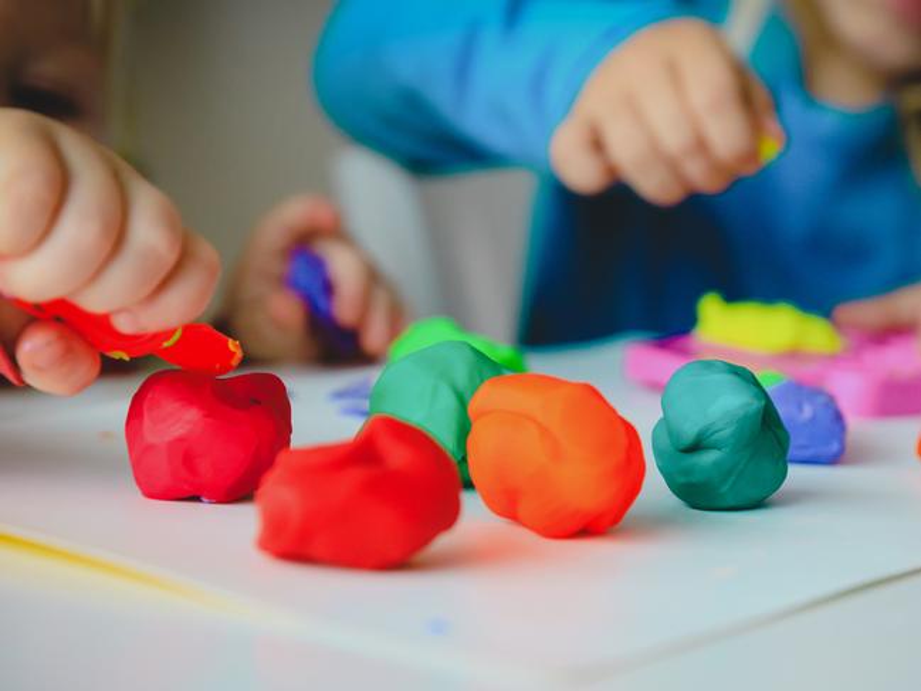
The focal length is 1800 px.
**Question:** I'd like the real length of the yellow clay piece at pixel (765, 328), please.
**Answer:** Roughly 49 millimetres

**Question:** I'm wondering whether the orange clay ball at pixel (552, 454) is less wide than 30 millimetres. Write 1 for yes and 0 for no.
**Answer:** 0

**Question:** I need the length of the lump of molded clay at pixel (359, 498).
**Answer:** Roughly 41 millimetres

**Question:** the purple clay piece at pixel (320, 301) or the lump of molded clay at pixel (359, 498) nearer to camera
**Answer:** The lump of molded clay

